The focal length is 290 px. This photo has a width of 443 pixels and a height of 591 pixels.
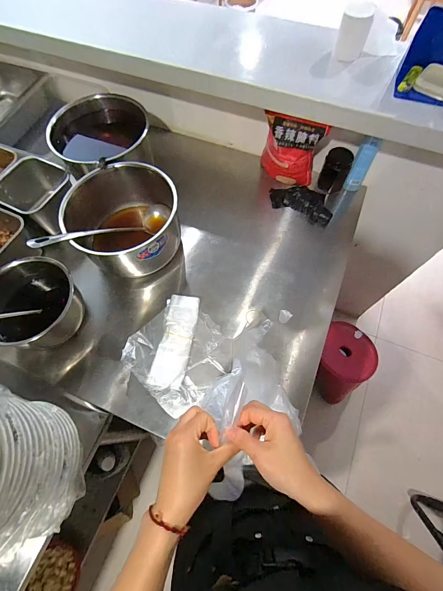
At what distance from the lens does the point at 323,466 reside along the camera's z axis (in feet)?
4.380

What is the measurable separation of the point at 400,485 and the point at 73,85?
6.906 ft

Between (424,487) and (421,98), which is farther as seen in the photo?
(424,487)

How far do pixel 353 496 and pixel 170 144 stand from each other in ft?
5.281

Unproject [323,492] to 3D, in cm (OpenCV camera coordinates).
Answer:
(11.3, 21.7, 31.9)

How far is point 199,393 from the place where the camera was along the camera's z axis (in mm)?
597

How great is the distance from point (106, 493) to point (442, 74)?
1596mm

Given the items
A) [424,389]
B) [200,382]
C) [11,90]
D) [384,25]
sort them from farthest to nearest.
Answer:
1. [424,389]
2. [11,90]
3. [384,25]
4. [200,382]

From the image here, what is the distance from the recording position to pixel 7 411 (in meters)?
0.386

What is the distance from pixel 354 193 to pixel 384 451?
123.7 cm

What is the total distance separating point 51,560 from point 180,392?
2.996ft

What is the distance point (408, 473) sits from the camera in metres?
1.354

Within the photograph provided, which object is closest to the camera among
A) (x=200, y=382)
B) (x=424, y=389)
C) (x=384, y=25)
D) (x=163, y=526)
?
(x=163, y=526)

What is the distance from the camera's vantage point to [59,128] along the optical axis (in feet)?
2.561

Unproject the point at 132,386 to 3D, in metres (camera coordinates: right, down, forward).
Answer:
(-0.192, 0.195, 0.621)

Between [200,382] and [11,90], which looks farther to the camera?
[11,90]

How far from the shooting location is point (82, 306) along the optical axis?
0.680m

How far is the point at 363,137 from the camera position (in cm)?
72.1

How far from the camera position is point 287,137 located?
705mm

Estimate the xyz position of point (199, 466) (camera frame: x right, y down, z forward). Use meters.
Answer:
(-0.026, 0.202, 0.342)

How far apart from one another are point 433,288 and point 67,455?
1992mm

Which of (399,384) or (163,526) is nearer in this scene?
(163,526)

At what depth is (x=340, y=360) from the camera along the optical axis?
1.259 metres
